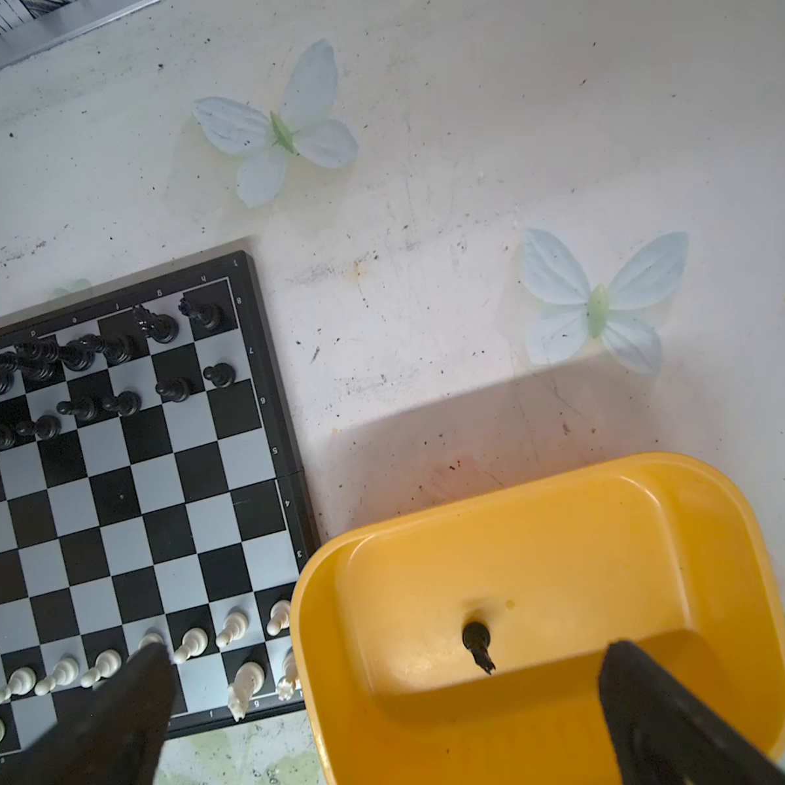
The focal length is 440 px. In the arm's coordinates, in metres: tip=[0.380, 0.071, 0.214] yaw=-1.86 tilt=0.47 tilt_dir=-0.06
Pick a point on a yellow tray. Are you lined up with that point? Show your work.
Yellow tray: at (724, 517)
Going straight down, the gripper lands at: (413, 514)
Gap right in the picture: about 0.163 m
Gap up in the picture: about -0.001 m
Picture right, in the arm's axes = (cos(yaw), sin(yaw)) = (cos(-1.86), sin(-1.86)) = (-0.285, -0.958)
Picture up, in the arm's axes = (-sin(yaw), cos(yaw)) = (0.958, -0.285)
Move = gap right * picture right + gap up * picture up = 0.163 * (-0.285, -0.958) + (-0.001) * (0.958, -0.285) = (-0.047, -0.156) m
Goal = tip + move = (0.380, 0.071) + (-0.047, -0.156) = (0.333, -0.085) m
Distance to move = sqrt((-0.047)^2 + (-0.156)^2) = 0.163 m
Lined up (within 0.02 m)? 0.163 >= 0.02, so no
